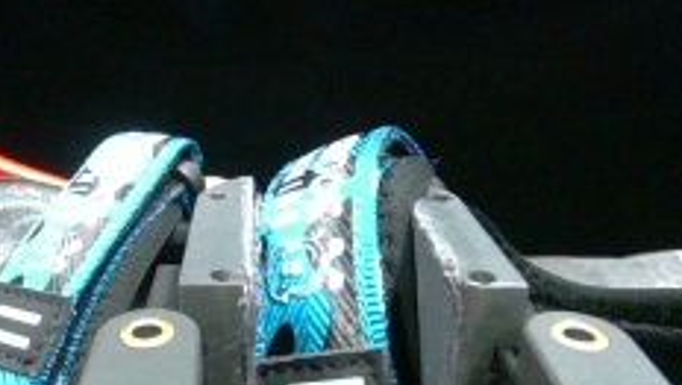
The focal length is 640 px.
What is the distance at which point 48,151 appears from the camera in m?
1.464

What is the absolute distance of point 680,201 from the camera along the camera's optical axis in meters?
1.536

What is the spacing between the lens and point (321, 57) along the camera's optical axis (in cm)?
135.2

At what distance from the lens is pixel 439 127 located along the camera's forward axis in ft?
4.716

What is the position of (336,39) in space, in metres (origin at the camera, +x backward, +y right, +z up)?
(-1.333, -0.013, 0.318)

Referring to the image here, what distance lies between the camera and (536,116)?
1.425 m

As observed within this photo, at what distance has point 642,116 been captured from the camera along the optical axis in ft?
4.675

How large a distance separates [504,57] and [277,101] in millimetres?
481

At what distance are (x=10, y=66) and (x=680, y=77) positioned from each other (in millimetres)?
1427

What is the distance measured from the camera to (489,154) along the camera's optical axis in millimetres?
1472

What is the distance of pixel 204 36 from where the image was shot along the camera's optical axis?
1325 millimetres

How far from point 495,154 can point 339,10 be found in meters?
0.479

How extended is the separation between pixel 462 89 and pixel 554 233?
1.470ft

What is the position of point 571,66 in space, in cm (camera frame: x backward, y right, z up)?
(-136.6, 46.7, 25.9)

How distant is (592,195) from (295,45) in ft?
2.501

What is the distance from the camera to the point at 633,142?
4.783 ft

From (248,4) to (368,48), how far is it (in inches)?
10.45

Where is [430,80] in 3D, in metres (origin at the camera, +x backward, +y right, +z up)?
(-1.381, 0.185, 0.237)
